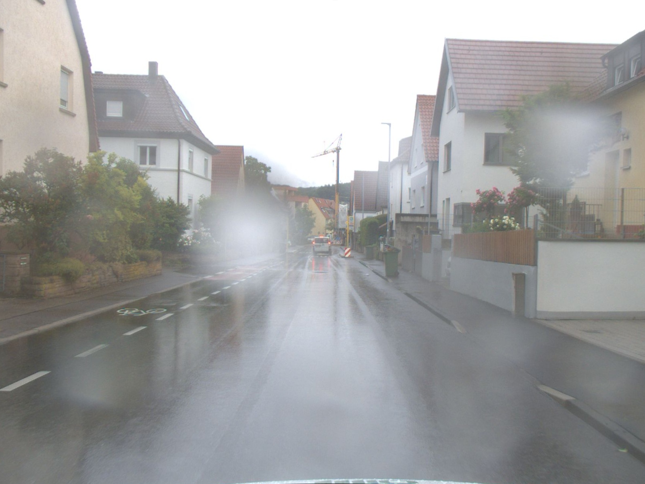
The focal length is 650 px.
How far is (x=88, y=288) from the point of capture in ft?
57.4

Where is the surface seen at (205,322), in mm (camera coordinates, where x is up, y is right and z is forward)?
(-5411, -8181, 45796)

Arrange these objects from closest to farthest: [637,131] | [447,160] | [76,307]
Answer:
[76,307] → [637,131] → [447,160]

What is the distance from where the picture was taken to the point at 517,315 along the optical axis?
490 inches

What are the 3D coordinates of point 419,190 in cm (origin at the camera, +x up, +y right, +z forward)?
(326, 653, 4360)

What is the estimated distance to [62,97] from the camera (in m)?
21.7

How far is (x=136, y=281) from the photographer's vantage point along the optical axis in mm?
21602

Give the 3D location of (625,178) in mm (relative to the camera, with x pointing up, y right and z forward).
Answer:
(1739, 8745, 18618)

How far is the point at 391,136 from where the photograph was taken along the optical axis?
40264 mm

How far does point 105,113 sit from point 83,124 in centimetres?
1690

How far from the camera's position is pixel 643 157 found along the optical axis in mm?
17549

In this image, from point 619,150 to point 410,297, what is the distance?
7704 millimetres

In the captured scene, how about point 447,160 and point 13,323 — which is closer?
point 13,323

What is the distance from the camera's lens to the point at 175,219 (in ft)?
119

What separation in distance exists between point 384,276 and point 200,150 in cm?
1992

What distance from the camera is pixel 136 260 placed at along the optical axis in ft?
72.8

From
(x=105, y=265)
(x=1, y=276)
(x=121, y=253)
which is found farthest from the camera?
(x=121, y=253)

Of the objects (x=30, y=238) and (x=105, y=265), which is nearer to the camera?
(x=30, y=238)

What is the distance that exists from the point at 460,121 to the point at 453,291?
12274mm

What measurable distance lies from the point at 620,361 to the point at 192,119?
40505 mm

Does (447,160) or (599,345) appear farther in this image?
(447,160)

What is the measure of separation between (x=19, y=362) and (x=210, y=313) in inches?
1050

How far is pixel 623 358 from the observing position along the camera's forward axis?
8150 millimetres
